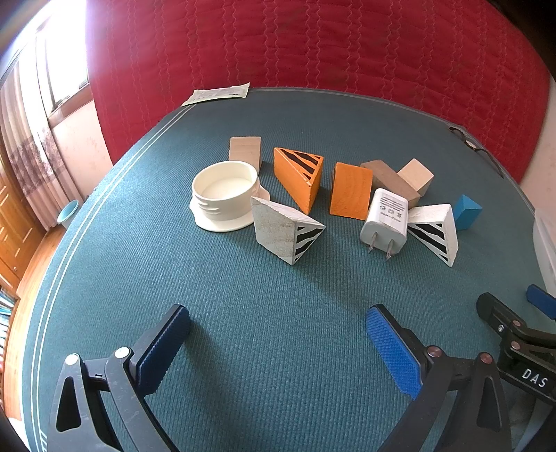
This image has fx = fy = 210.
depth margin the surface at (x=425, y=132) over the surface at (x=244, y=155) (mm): 105
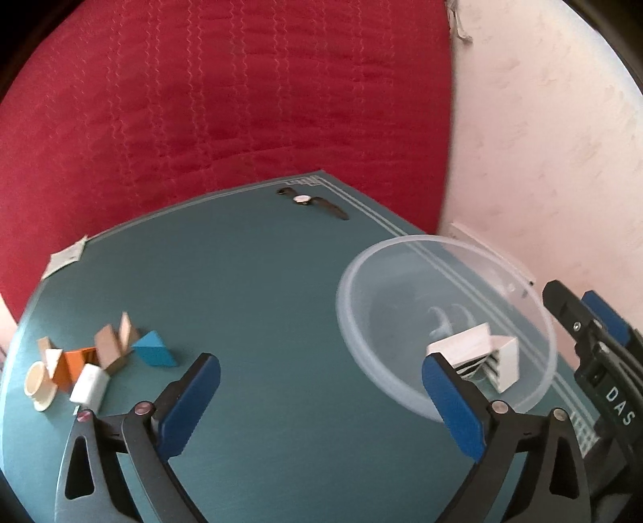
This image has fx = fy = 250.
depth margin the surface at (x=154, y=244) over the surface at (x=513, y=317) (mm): 133
